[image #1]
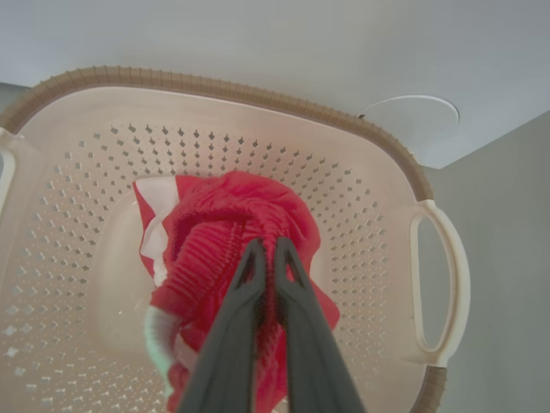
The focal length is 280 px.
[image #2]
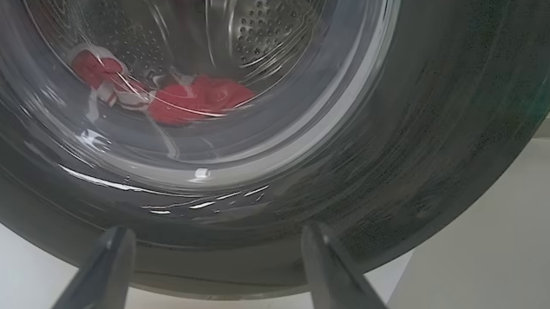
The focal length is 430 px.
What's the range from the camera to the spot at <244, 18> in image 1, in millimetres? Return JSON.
{"result_mm": 193}
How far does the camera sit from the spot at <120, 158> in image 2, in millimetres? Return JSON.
{"result_mm": 385}
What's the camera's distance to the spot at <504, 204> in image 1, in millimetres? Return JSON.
{"result_mm": 425}
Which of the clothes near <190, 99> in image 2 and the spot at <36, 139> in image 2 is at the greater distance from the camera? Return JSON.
{"result": "clothes near <190, 99> in image 2"}
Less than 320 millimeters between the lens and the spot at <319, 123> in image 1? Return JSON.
{"result": true}
